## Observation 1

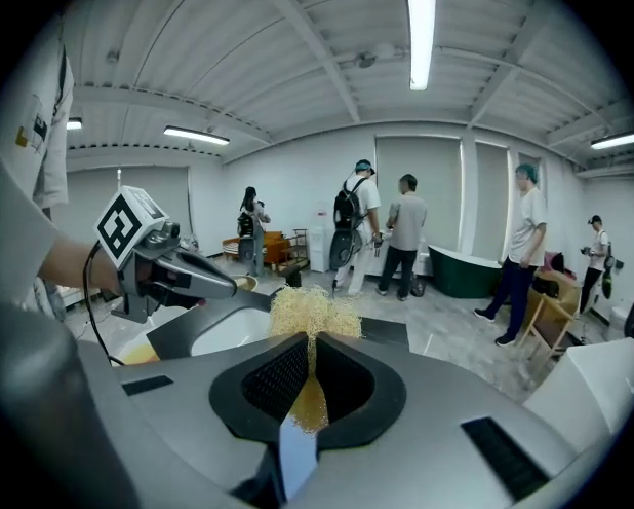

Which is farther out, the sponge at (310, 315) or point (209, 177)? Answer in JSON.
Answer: {"estimate": "point (209, 177)"}
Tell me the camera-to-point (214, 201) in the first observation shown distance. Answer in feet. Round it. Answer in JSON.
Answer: {"estimate_ft": 12}
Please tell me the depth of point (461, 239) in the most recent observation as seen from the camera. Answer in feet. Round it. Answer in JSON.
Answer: {"estimate_ft": 7}
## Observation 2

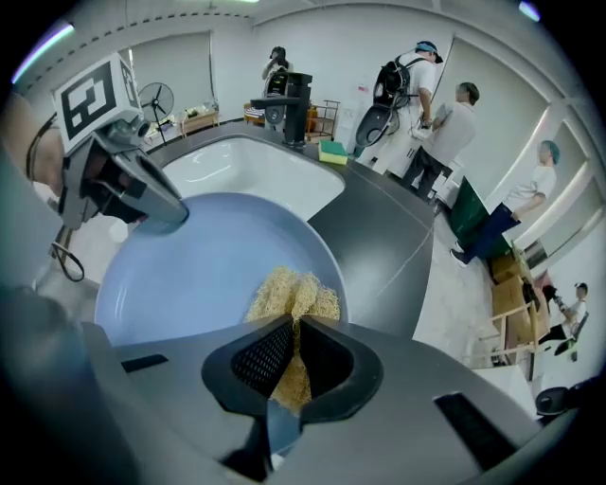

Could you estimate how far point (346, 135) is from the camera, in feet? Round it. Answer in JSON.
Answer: {"estimate_ft": 6}
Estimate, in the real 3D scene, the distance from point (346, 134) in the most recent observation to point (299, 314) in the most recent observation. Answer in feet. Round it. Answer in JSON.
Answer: {"estimate_ft": 9}
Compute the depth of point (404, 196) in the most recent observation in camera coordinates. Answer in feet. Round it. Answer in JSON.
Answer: {"estimate_ft": 1}
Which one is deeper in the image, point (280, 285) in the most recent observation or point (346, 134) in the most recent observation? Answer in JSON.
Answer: {"estimate": "point (346, 134) in the most recent observation"}
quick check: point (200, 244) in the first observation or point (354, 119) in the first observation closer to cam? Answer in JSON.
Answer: {"estimate": "point (354, 119) in the first observation"}
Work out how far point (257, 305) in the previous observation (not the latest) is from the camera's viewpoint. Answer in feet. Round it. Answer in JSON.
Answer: {"estimate_ft": 2}
